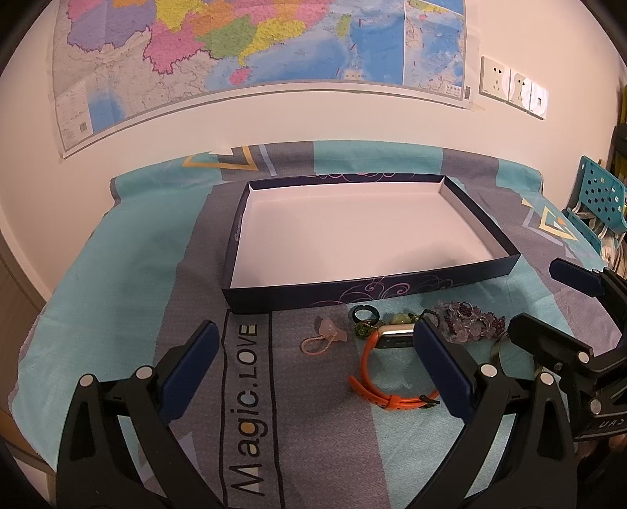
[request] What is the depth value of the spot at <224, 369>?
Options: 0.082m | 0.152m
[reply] 0.152m
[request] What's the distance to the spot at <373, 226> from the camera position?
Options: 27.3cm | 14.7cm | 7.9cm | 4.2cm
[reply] 27.3cm
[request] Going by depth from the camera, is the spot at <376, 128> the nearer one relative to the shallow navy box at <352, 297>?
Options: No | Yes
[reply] No
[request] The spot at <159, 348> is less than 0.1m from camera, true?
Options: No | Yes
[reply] No
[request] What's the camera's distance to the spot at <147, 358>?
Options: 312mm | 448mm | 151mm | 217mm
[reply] 151mm
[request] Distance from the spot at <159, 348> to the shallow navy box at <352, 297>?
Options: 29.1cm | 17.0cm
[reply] 17.0cm
